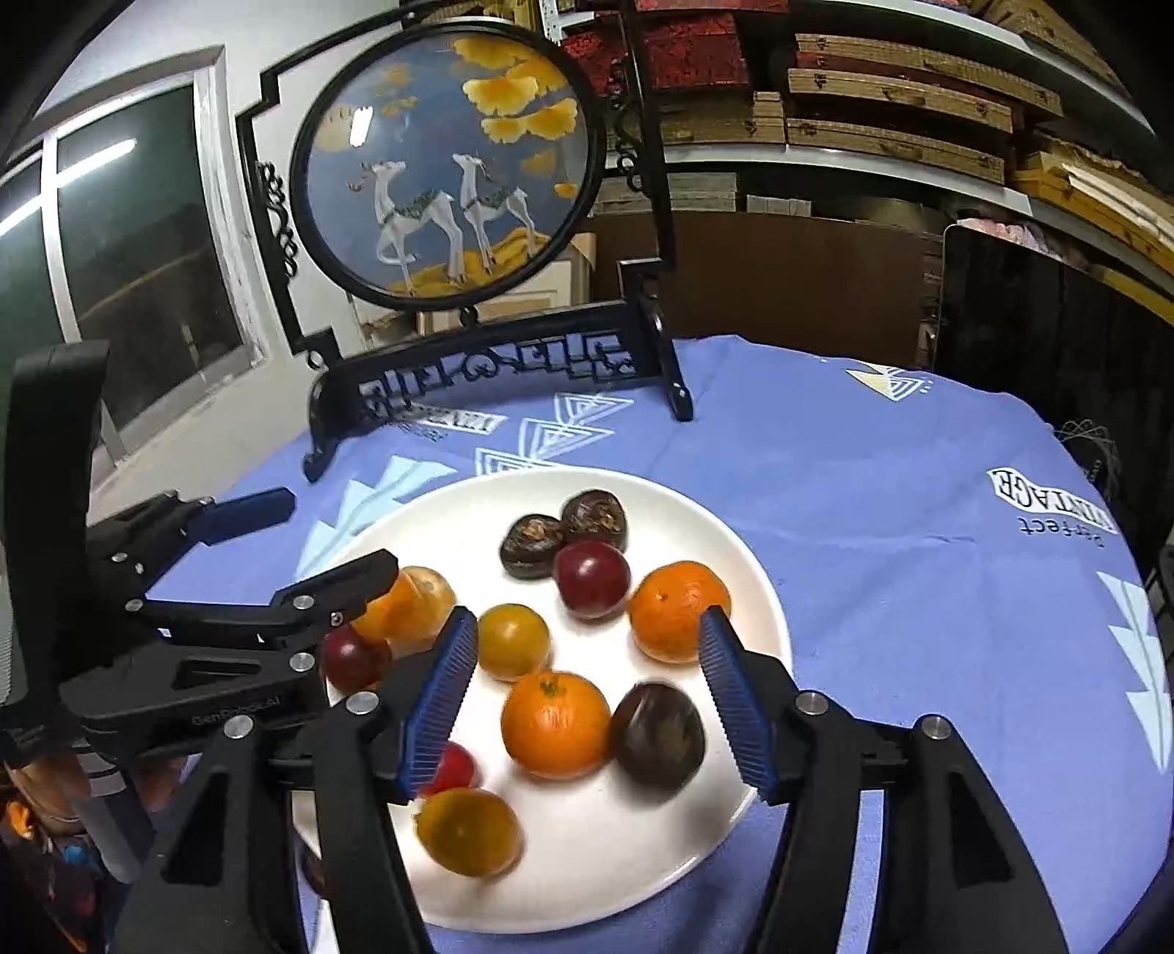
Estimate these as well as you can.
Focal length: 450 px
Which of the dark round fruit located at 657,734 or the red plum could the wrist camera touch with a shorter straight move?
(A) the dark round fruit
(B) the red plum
(A)
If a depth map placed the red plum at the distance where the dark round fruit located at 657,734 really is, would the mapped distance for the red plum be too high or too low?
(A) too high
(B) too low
(B)
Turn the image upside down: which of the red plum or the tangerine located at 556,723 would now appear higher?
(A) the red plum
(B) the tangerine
(B)
